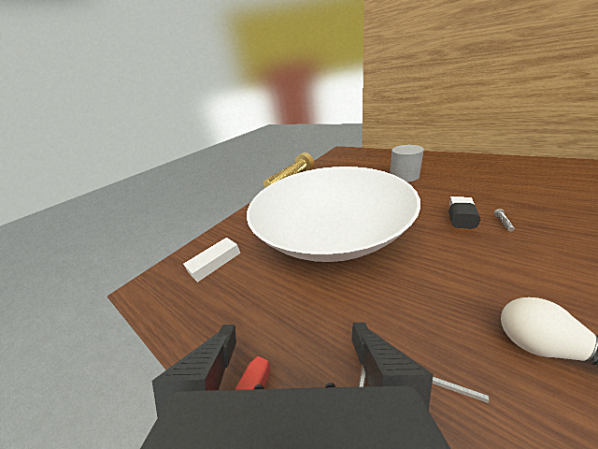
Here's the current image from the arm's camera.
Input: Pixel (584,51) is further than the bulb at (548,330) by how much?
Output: About 27.1cm.
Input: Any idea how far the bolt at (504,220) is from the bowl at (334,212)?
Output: Roughly 18.6cm.
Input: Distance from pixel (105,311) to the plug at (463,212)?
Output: Straight line: 193.1cm.
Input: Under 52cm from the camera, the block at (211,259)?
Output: Yes.
